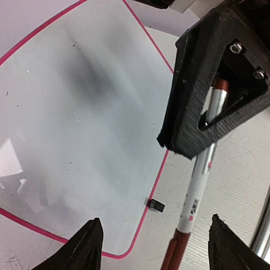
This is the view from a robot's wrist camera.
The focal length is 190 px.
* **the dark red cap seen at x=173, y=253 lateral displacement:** 1.0cm to the right
